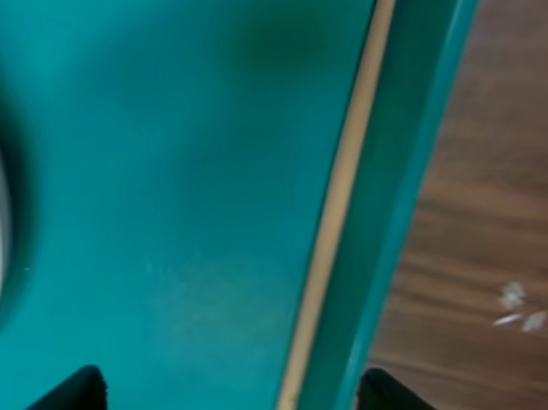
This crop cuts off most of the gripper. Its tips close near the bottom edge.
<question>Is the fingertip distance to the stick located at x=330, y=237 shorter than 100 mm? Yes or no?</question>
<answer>Yes.</answer>
